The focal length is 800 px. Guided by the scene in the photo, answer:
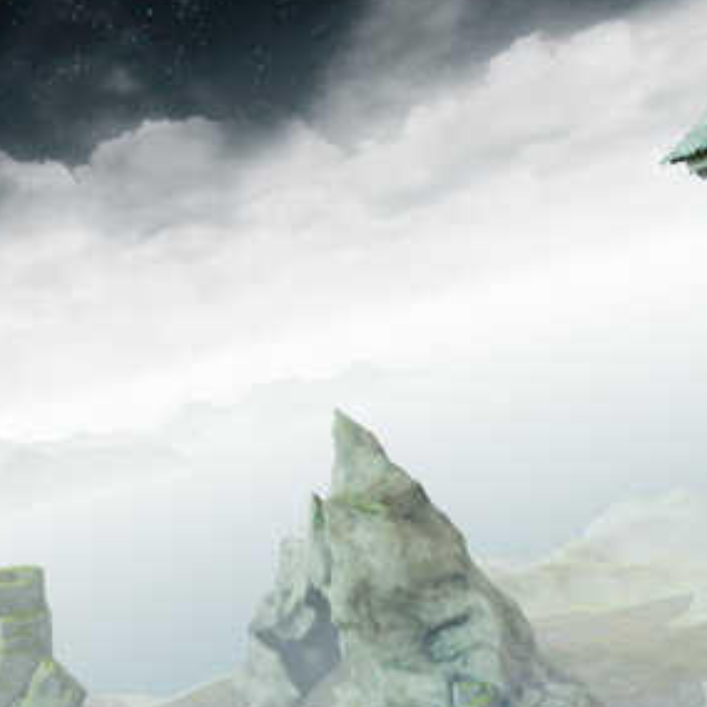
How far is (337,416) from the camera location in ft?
242

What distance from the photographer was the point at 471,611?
6847 cm

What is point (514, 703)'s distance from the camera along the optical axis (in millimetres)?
63721

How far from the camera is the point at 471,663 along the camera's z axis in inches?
2572

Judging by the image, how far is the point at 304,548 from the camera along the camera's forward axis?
7691 cm

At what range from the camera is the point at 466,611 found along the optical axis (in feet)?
224

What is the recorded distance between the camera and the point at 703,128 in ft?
48.8
